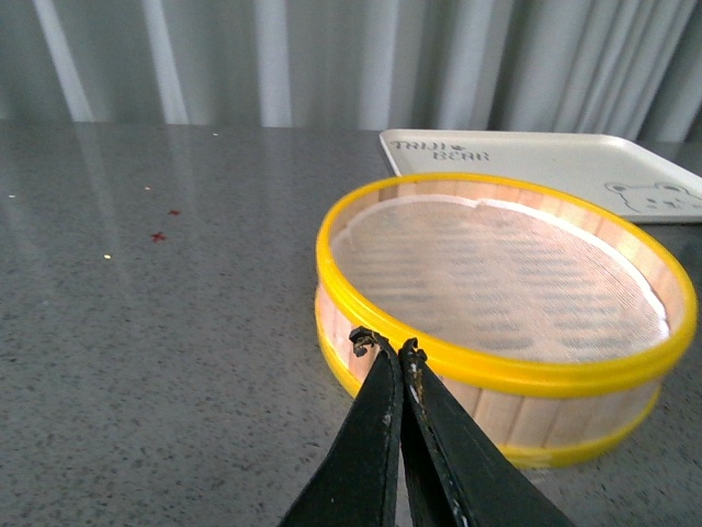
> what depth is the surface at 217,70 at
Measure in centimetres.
64.5
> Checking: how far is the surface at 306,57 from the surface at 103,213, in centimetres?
37.5
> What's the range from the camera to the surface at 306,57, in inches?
24.9
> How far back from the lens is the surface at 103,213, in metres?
0.422
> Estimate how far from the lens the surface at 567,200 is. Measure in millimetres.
334
